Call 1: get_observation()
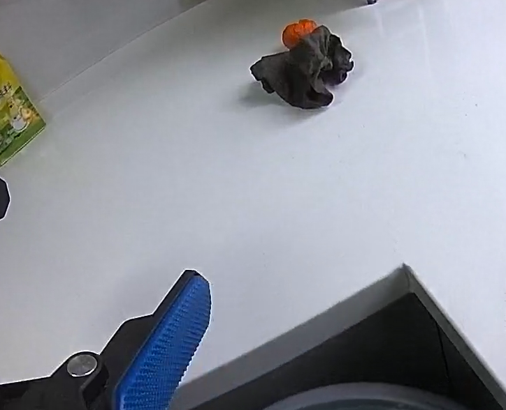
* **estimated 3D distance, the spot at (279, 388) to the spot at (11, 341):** 0.268 m.
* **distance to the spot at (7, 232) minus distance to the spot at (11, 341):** 0.140 m.
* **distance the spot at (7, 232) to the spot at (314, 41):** 0.447 m.
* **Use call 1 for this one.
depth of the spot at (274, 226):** 0.319 m.
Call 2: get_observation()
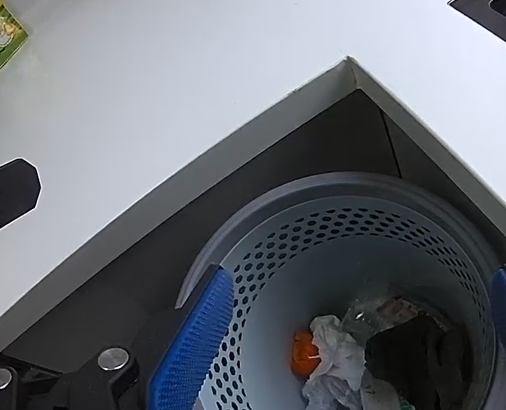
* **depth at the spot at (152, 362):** 0.086 m.
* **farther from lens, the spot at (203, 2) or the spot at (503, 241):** The spot at (203, 2).
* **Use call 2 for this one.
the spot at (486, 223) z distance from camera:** 0.260 m.
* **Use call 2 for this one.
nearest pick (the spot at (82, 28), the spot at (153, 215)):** The spot at (153, 215).
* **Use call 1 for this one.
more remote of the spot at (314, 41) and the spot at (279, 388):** The spot at (314, 41).
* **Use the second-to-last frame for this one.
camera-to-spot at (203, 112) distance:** 0.479 m.
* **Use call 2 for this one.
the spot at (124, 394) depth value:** 0.080 m.
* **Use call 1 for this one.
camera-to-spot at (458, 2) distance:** 0.438 m.
